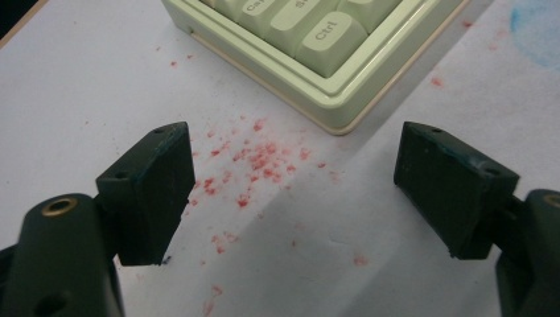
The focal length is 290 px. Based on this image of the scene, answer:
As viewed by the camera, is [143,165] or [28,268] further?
[143,165]

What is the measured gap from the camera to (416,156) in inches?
3.98

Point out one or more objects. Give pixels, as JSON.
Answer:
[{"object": "keyboard", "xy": [311, 62]}]

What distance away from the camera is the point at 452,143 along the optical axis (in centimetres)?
9.1

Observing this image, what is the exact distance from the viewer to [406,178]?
110 millimetres

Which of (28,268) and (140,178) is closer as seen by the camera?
(28,268)

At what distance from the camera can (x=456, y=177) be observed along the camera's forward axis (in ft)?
0.271

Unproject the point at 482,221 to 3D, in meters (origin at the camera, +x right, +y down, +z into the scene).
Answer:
(0.055, 0.017, 0.077)

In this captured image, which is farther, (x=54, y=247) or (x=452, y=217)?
(x=452, y=217)

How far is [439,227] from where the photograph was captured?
0.298ft

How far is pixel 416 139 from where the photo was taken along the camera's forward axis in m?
0.101

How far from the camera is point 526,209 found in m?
0.069

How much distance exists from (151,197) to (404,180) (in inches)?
3.55

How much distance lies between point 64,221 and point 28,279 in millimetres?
16

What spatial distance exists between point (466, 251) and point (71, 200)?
0.107 m

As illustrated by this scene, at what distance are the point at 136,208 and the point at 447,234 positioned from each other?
9.0 cm

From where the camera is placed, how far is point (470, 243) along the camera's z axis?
8.0cm

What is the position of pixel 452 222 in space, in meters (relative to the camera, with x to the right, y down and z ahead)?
(0.051, 0.019, 0.085)
